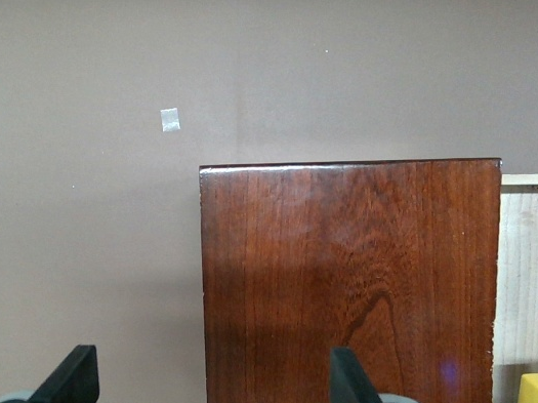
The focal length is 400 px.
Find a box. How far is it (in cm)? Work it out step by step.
Location: (348, 304)
Opposite edges: (204, 318), (495, 310)
Size in pixels = sqrt((495 - 204)^2 + (318 - 310)^2) = 291 px
Actual size ≈ 25.4 cm
Distance from the camera = focal length * actual size / size in pixels = 400 * 25.4 / 291 = 34.9 cm
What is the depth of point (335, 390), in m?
0.143
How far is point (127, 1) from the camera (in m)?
0.535
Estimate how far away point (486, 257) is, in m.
0.338
